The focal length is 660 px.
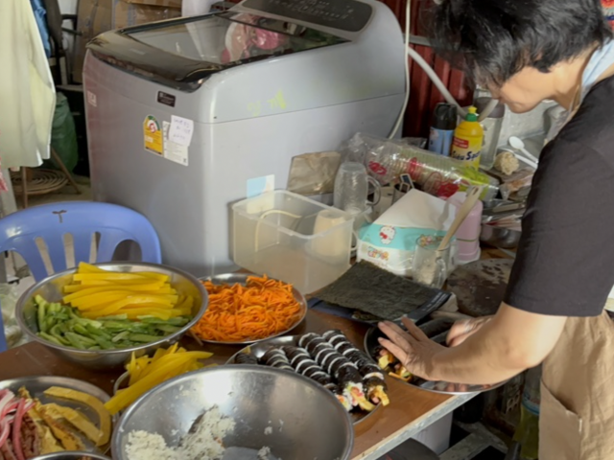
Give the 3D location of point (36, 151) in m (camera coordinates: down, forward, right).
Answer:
(-0.32, 2.68, -1.10)

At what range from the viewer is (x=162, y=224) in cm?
165

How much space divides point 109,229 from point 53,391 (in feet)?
2.17

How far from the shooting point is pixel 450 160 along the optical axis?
5.53 ft

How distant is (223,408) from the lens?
3.44 feet

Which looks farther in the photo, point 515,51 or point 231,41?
point 231,41

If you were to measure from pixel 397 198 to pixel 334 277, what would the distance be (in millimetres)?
305

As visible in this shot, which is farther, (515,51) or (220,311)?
(220,311)

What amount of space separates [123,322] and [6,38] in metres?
1.78

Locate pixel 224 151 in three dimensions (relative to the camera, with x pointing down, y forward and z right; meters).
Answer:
(-0.17, 1.45, -0.18)

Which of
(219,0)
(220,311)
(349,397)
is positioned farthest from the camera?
(219,0)

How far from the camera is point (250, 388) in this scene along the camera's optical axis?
1053 millimetres

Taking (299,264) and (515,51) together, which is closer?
(515,51)

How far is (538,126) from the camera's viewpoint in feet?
7.06

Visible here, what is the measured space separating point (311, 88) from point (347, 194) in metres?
0.27

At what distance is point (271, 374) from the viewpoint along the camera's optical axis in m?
1.04

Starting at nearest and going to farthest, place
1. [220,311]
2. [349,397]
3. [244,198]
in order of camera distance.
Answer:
[349,397]
[220,311]
[244,198]

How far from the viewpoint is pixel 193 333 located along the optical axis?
4.06 ft

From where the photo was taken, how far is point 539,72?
874 mm

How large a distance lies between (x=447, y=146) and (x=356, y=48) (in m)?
0.39

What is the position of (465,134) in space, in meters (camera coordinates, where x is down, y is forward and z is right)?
(-0.25, 1.76, 0.42)

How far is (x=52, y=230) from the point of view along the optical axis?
165cm

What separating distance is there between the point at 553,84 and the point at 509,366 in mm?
400
